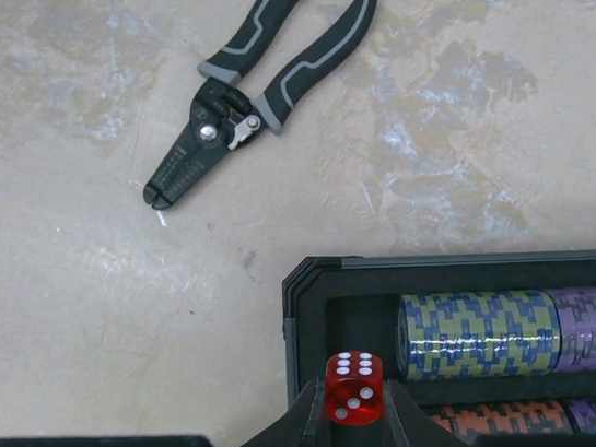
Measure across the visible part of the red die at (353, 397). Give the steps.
Real span: about 2.2 cm
Endpoints: (353, 352), (353, 425)
Span in pixels = 425 - 352 = 73 px
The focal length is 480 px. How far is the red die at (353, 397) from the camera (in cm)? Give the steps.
Depth = focal length * real span / span in pixels = 480 * 2.2 / 73 = 14.5 cm
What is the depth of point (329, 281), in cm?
21.5
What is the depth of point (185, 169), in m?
0.25
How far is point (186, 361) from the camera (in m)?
0.26
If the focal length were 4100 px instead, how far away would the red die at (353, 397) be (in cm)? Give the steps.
Depth = focal length * real span / span in pixels = 4100 * 2.2 / 73 = 123.6 cm
